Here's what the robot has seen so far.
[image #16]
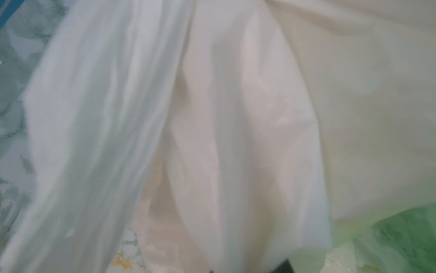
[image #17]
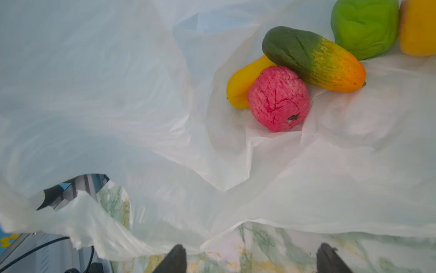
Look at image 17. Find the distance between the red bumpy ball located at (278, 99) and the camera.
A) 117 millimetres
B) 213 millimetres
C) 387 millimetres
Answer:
B
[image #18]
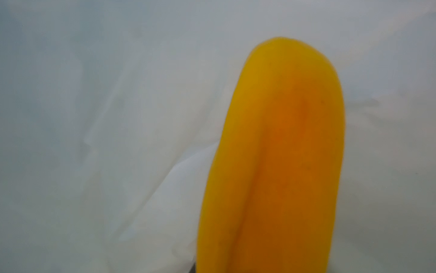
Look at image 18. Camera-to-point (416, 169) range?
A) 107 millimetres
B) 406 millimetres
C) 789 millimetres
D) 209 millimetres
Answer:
A
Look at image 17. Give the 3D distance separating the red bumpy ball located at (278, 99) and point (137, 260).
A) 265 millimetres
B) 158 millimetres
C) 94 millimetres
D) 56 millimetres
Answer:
A
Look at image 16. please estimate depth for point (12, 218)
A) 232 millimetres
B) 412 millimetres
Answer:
A
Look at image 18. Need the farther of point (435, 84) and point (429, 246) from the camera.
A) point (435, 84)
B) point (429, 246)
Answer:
A
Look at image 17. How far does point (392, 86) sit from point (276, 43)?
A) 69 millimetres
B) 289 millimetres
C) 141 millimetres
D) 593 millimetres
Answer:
C
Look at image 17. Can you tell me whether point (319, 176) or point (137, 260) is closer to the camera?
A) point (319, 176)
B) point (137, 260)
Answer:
A
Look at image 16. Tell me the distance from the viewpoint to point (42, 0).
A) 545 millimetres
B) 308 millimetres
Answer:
B
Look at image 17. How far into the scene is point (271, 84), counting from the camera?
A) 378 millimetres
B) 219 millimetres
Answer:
B
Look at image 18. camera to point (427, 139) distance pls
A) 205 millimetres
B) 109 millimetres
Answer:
B
